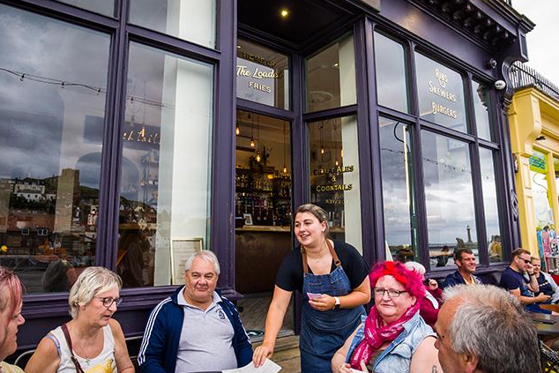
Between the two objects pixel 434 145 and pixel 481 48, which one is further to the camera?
pixel 481 48

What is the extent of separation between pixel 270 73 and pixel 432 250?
3.61m

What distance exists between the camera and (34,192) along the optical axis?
10.5 ft

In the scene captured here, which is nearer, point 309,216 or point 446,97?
point 309,216

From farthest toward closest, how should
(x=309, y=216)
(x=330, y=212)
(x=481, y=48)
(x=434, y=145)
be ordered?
(x=481, y=48) → (x=434, y=145) → (x=330, y=212) → (x=309, y=216)

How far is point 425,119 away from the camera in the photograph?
20.1 feet

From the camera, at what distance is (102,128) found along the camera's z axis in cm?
321

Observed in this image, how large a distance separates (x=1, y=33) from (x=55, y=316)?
225 centimetres

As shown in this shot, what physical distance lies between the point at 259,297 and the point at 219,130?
4.41 metres

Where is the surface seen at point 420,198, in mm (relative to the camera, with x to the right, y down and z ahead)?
(2089, 176, 5740)

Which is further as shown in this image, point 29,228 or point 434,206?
point 434,206

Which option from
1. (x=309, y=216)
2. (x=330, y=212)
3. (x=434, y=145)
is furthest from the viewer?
(x=434, y=145)

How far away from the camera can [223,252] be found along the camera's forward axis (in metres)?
3.54

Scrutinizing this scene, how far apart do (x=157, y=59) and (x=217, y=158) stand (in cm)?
110

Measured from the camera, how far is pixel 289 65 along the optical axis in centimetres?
579

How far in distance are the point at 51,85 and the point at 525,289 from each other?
6079 millimetres

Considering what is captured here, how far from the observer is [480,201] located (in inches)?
277

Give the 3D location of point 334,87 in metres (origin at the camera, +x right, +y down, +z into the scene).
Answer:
(0.81, -1.47, 5.63)

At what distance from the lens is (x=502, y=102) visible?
7879 millimetres

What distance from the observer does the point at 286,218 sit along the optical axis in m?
9.61

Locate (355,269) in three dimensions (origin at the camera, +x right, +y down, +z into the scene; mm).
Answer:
(573, 623, 2915)

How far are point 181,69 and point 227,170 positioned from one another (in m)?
1.12

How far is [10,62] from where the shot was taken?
10.0 feet
